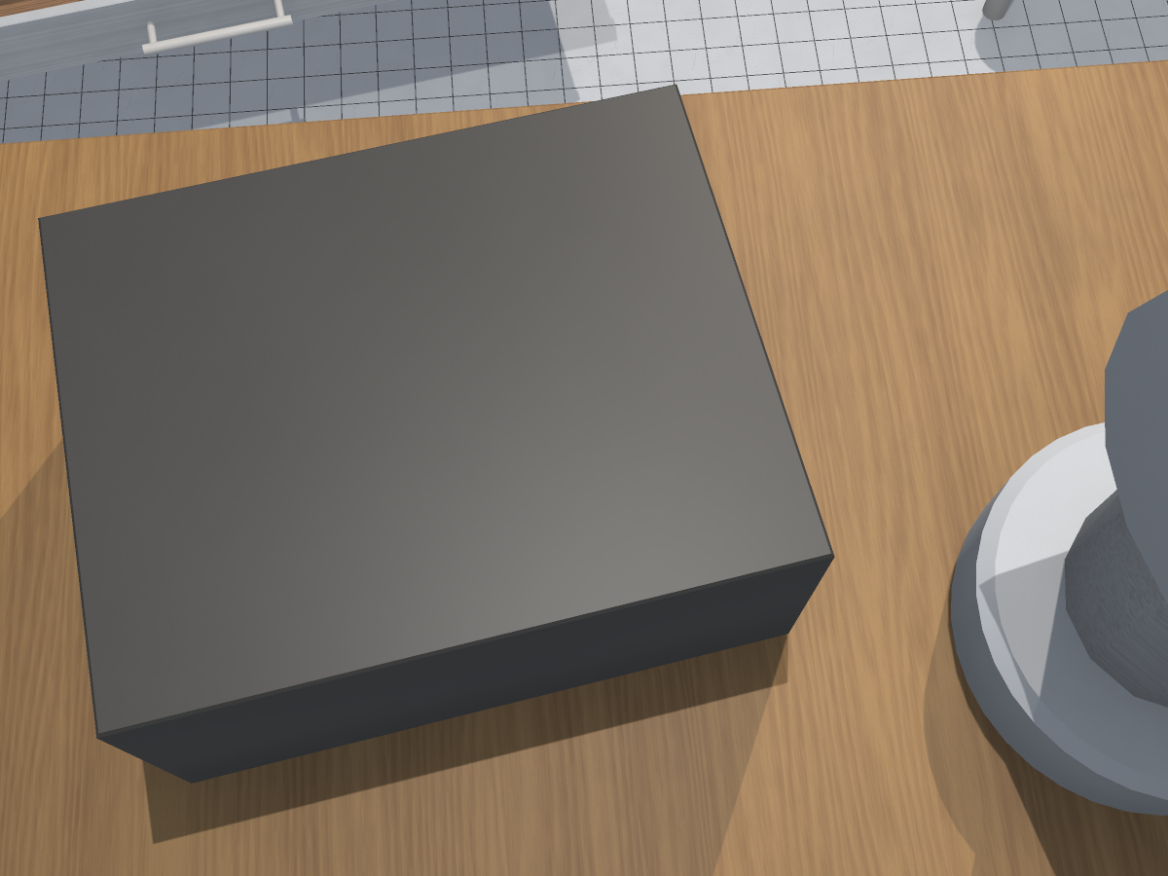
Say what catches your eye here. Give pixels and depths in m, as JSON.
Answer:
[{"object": "box", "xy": [417, 436], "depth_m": 0.326}]

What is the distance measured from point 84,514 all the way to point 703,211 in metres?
0.173

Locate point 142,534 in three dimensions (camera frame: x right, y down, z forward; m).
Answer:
(-0.105, 0.023, 0.317)

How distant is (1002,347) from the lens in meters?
0.423

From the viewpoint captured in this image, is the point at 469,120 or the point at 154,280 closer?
the point at 154,280

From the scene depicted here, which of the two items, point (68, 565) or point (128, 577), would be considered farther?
point (68, 565)

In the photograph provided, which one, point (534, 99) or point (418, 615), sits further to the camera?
point (534, 99)

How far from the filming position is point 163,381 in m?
0.332

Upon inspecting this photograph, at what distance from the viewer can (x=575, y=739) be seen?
0.377 meters

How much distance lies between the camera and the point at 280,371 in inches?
13.11

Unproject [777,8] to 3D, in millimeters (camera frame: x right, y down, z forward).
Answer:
(236, -526, 1623)

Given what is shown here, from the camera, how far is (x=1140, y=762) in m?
0.341

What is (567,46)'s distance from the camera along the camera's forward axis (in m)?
1.602

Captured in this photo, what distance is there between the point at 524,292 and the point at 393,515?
6.8cm

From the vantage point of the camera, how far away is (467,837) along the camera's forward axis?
1.206 ft

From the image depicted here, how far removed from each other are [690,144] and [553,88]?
126.9cm

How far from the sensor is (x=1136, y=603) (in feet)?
1.041

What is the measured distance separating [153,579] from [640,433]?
0.398 feet
